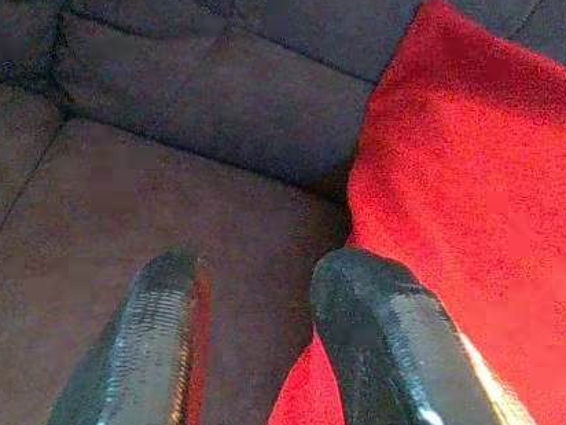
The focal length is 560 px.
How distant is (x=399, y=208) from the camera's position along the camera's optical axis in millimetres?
411

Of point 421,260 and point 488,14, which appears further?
point 488,14

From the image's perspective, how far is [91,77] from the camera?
492mm

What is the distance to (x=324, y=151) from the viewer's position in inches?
20.87

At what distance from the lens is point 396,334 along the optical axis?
6.7cm

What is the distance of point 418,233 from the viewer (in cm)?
39.0

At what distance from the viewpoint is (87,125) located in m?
0.494

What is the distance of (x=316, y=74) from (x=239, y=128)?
8.4 centimetres

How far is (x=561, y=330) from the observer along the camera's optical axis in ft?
1.148

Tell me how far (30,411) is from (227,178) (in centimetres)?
27.2

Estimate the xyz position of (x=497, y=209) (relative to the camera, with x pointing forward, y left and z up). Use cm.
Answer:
(42.2, -15.8, 0.1)

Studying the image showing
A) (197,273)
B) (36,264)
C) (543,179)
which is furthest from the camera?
(543,179)

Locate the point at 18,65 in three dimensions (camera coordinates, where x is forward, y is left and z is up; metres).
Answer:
(0.479, 0.234, 0.131)

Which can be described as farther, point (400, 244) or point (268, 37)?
point (268, 37)

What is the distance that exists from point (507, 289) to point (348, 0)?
277 mm

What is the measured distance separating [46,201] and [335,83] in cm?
27.4

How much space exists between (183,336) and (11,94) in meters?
0.485

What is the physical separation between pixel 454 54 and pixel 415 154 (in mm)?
114

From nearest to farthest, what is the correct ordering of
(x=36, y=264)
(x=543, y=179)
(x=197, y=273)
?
(x=197, y=273)
(x=36, y=264)
(x=543, y=179)

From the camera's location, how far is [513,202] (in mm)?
430

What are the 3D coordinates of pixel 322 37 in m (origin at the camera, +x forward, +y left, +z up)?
(0.501, -0.035, 0.154)

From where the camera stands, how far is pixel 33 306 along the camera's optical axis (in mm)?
337

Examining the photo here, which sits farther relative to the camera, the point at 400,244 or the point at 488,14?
the point at 488,14
